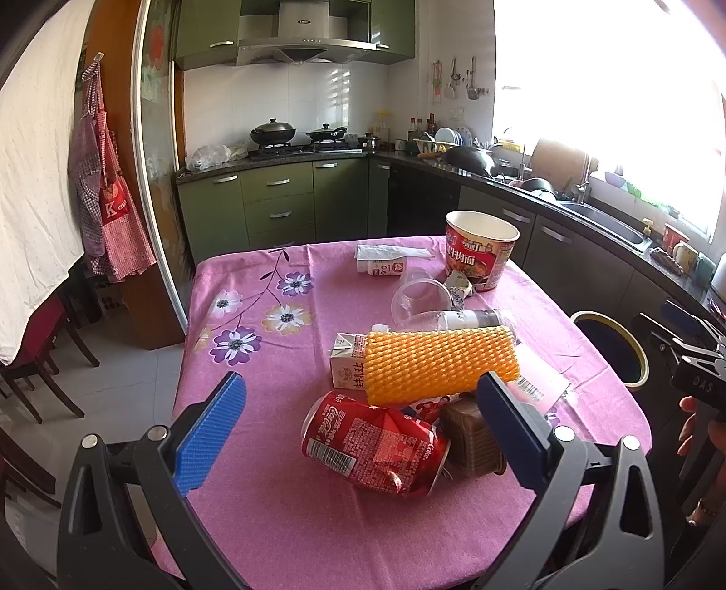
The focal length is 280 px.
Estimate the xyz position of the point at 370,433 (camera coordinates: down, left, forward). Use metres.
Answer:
(0.101, -0.007, 0.191)

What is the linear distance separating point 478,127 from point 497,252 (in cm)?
152.7

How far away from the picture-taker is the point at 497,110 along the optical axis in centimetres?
126.1

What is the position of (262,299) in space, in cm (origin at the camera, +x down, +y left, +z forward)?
(0.2, 15.5, 42.0)

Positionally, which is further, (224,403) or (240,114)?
(240,114)

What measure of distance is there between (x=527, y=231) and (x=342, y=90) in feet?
6.173

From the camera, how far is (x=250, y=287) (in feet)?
1.452

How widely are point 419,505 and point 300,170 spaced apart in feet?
5.751

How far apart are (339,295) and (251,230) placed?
4.737 feet

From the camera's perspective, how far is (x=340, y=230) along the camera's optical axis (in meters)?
1.922

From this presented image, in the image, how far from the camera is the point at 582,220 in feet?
2.179

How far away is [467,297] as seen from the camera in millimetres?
428

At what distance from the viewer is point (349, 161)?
1681mm

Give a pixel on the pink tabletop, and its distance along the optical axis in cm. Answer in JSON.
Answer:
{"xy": [281, 499], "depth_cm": 18.3}

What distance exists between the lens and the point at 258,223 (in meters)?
1.640

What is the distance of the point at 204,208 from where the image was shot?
1.432 m

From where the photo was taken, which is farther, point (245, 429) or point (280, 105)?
point (280, 105)

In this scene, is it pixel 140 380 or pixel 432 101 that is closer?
pixel 140 380
